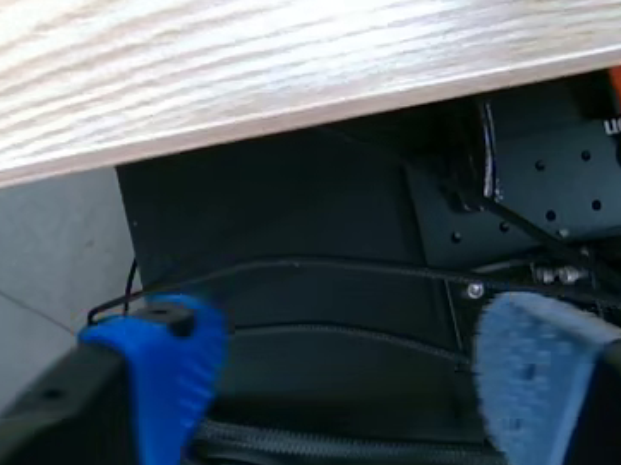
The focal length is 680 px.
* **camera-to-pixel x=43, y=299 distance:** 84 cm.
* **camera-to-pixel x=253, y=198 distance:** 38 cm.
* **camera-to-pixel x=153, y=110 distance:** 15 cm.
